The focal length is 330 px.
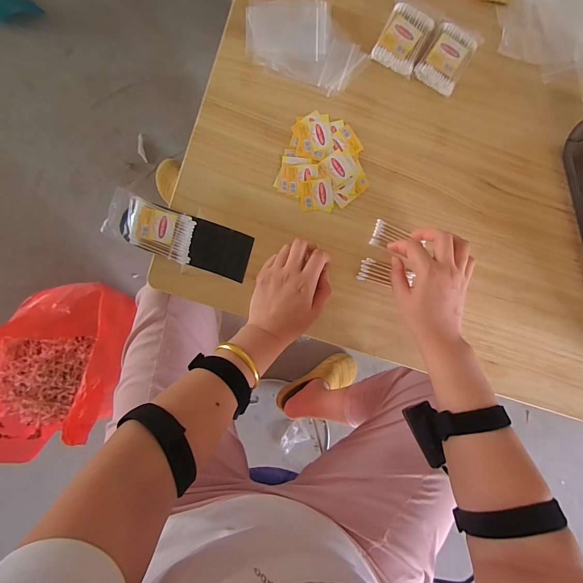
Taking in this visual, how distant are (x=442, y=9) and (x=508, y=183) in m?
0.254

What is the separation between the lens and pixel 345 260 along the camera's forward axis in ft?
1.453

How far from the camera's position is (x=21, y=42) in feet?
2.759

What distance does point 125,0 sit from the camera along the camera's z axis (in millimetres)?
865

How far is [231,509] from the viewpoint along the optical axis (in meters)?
0.369

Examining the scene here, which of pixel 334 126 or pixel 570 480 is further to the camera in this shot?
pixel 570 480

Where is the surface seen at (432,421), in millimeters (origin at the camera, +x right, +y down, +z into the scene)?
(158, 145, 367)

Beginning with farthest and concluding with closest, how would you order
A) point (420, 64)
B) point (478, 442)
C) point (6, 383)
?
point (6, 383) → point (420, 64) → point (478, 442)

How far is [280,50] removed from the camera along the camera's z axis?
0.426m

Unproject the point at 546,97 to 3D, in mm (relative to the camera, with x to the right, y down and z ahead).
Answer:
(343, -261, 442)

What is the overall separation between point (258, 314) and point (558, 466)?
47.12 inches

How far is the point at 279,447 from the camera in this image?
939 millimetres

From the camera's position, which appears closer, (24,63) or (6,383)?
(6,383)

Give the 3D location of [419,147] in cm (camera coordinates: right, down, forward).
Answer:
(17.3, -19.4, 44.4)

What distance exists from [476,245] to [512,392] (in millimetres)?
211

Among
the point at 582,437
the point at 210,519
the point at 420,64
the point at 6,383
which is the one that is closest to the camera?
the point at 210,519

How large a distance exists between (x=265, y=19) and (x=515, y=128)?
361mm

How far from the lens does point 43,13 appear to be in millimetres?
838

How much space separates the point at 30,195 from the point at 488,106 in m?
1.054

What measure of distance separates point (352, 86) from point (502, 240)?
0.941 feet

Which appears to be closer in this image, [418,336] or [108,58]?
[418,336]

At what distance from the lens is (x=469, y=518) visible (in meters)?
0.327

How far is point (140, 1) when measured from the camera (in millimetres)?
870
